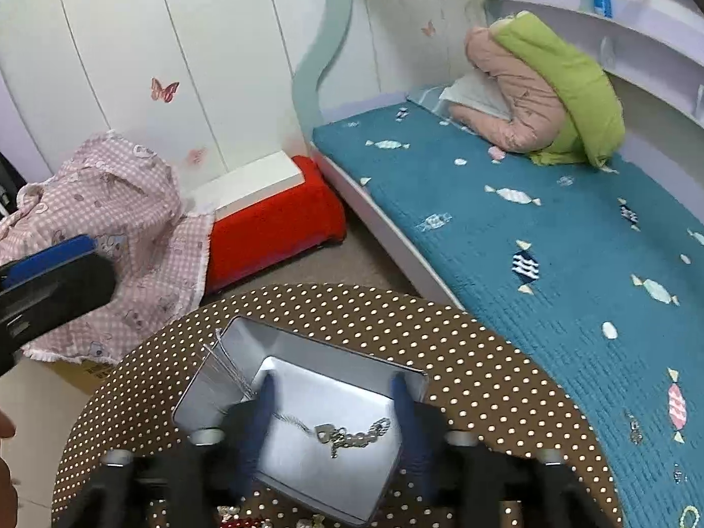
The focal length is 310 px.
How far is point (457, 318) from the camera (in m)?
0.259
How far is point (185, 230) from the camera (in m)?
1.057
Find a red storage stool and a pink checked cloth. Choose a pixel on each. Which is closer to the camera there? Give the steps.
Red storage stool: pixel (303, 216), depth ≈ 119.3 cm
Pink checked cloth: pixel (115, 191), depth ≈ 77.7 cm
Depths: 77.7 < 119.3
Closer: pink checked cloth
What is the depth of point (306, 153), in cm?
135.3
